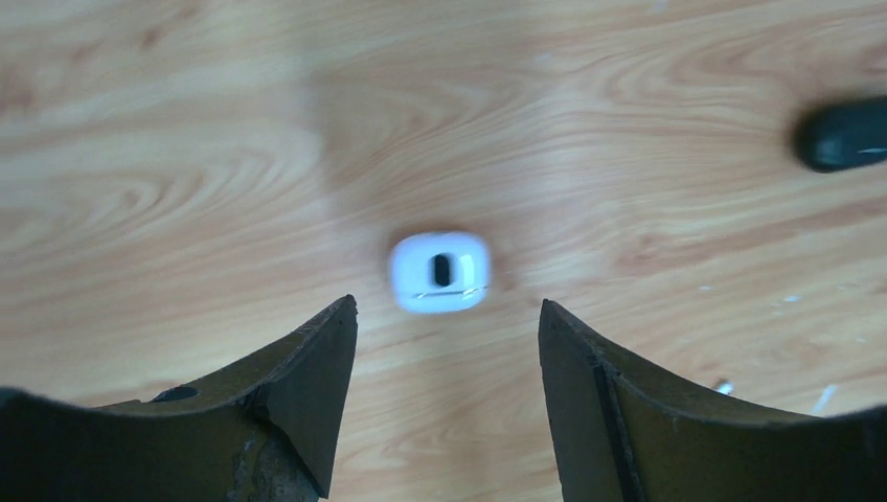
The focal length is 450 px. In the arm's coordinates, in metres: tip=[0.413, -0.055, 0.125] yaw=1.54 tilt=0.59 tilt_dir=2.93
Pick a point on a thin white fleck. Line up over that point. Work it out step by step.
Thin white fleck: at (829, 389)
Spot straight below the gripper: (426, 231)
Offset right in the picture ≈ 0.314 m
Offset up in the picture ≈ -0.139 m
Picture right, in the arm's axes = (cos(yaw), sin(yaw)) = (cos(1.54), sin(1.54)) = (0.031, 1.000)
Picture up, in the arm's axes = (-sin(yaw), cos(yaw)) = (-1.000, 0.031)
Move = offset right · picture right + offset up · picture up = 0.314 · (0.031, 1.000) + (-0.139) · (-1.000, 0.031) = (0.149, 0.310) m
Target = tip + move = (0.413, -0.055) + (0.149, 0.310) = (0.562, 0.255) m
Distance to move = √(0.149² + 0.310²) = 0.344 m
Lined up before the move (within 0.02 m)? 0.344 ≥ 0.02, so no
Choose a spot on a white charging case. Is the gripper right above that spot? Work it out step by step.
White charging case: at (438, 258)
Spot straight below the gripper: (426, 231)
Offset right in the picture ≈ 0.005 m
Offset up in the picture ≈ -0.013 m
Picture right, in the arm's axes = (cos(yaw), sin(yaw)) = (cos(1.54), sin(1.54)) = (0.031, 1.000)
Picture up, in the arm's axes = (-sin(yaw), cos(yaw)) = (-1.000, 0.031)
Move = offset right · picture right + offset up · picture up = 0.005 · (0.031, 1.000) + (-0.013) · (-1.000, 0.031) = (0.013, 0.005) m
Target = tip + move = (0.413, -0.055) + (0.013, 0.005) = (0.426, -0.050) m
Distance to move = √(0.013² + 0.005²) = 0.014 m
Lined up (within 0.02 m)? 0.014 < 0.02, so yes
